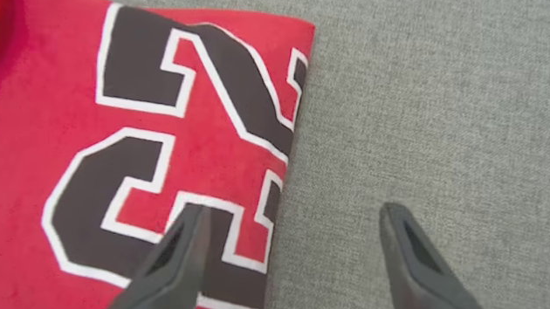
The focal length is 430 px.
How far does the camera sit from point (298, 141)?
152mm

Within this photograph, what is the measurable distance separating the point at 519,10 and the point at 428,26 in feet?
0.116

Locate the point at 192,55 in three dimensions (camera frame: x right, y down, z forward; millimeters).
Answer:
(-24, -29, 129)

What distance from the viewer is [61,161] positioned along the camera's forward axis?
12.8 centimetres

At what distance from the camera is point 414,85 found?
0.496 feet

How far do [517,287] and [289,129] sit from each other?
8.7 centimetres

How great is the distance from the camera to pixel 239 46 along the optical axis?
0.134 m

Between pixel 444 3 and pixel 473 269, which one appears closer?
pixel 473 269

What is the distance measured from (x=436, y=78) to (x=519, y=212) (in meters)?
0.054

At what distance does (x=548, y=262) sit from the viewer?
0.417 ft

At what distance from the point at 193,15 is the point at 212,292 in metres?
0.095

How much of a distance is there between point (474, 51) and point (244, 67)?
0.084 metres

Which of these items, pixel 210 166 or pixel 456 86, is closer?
pixel 210 166

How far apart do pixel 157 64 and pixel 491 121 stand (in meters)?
0.110

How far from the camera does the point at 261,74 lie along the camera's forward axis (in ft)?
0.440

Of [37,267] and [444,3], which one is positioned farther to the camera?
[444,3]

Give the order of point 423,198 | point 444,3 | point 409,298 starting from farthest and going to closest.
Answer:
1. point 444,3
2. point 423,198
3. point 409,298

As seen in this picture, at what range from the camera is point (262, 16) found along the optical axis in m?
0.149

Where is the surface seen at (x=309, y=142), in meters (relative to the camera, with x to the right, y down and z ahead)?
(0.012, -0.004, 0.151)

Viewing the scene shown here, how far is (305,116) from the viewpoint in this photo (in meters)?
0.154

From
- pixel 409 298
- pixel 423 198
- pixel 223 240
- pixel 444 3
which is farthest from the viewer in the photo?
pixel 444 3

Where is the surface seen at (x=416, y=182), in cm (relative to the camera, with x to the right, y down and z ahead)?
(4.8, 1.0, 14.0)

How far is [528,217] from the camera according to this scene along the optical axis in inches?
5.18
